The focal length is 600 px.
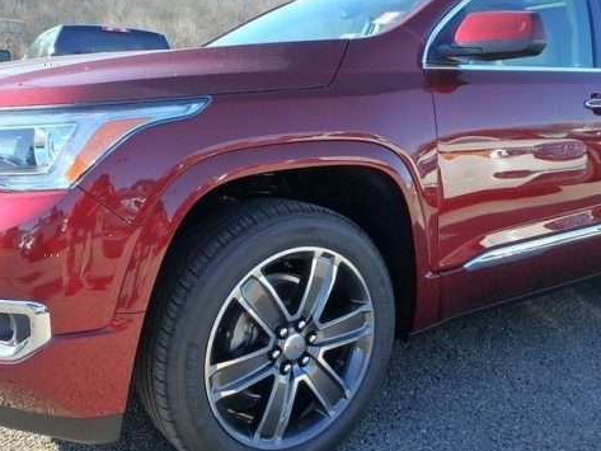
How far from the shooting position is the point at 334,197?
2363mm

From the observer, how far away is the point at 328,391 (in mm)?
2163

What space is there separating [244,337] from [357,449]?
63 cm

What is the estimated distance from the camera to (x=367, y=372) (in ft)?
7.28

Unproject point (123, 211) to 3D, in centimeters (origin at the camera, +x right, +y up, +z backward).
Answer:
(-48, 4, -164)

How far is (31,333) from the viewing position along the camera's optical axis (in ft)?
5.36

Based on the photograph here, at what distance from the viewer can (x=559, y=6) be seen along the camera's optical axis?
9.54ft

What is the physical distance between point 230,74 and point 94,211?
1.94 feet

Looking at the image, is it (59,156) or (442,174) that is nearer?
(59,156)

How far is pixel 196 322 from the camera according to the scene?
179 cm

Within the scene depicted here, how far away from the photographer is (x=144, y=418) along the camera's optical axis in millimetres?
2436

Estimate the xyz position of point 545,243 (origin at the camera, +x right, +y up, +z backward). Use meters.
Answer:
(1.08, -0.08, -2.67)

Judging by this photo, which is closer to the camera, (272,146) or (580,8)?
(272,146)

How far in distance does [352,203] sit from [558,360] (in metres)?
1.46

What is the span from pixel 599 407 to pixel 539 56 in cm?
153

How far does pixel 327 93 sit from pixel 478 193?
782 millimetres

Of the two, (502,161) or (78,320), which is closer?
(78,320)

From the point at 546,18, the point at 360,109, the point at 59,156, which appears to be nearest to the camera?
the point at 59,156

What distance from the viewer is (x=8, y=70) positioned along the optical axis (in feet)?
6.66

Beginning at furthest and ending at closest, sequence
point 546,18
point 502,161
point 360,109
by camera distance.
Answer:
1. point 546,18
2. point 502,161
3. point 360,109

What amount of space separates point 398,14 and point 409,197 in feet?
2.69

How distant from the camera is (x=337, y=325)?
7.03 feet

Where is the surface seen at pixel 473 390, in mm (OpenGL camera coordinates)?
(756, -720, -2688)
